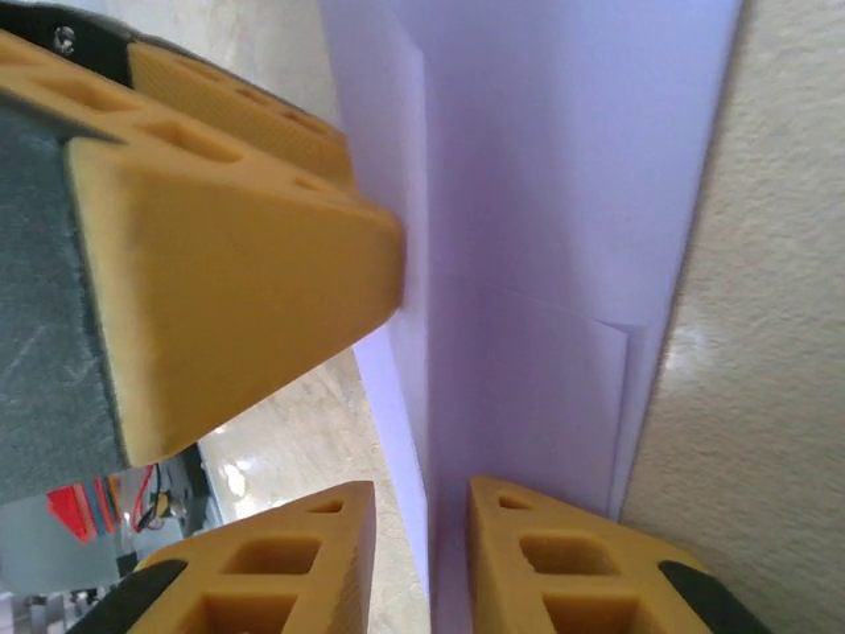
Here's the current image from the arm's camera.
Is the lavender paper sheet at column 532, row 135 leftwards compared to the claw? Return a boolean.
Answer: false
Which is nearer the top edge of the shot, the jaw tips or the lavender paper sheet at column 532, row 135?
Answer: the lavender paper sheet at column 532, row 135
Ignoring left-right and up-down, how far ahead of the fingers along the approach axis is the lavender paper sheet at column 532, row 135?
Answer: approx. 1.6 centimetres
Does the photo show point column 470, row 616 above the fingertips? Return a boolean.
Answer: false
